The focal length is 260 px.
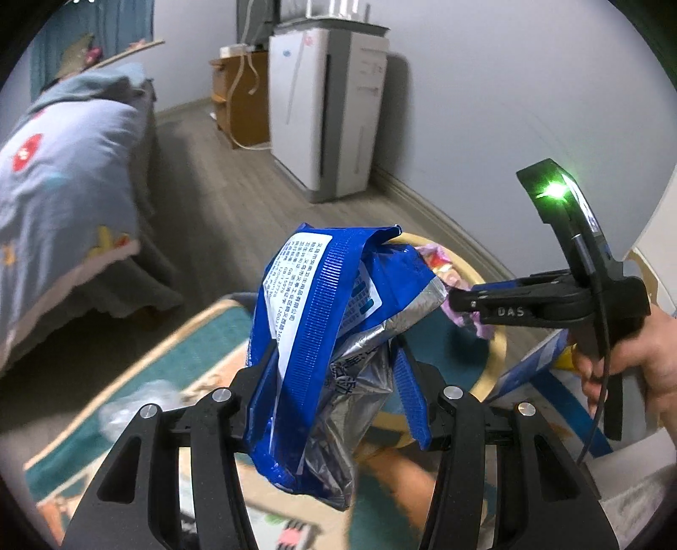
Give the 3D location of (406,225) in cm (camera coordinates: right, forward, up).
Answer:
(21.9, 80.9, 17.4)

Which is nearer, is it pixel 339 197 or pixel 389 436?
pixel 389 436

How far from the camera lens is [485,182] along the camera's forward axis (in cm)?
57.1

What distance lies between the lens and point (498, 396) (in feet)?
1.33

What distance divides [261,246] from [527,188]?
662 mm

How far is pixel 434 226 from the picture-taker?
778mm

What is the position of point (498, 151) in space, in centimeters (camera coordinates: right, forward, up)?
(39.2, 49.4, 31.5)

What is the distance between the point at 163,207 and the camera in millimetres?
791

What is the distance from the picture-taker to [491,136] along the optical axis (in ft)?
1.60

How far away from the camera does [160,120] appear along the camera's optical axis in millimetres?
1701

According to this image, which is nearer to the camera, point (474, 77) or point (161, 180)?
point (474, 77)

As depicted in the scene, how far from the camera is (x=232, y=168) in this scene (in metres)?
0.99

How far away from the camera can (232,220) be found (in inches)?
29.97

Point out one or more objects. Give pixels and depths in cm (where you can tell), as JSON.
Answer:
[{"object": "crumpled blue-and-silver bag", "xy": [322, 322], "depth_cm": 9.7}, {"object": "bed", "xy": [64, 191]}]

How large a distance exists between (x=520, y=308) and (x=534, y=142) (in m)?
0.53

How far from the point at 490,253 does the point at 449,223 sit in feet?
0.52

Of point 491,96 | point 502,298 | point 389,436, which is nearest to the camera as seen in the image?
point 502,298

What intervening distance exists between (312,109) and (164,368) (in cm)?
68.4
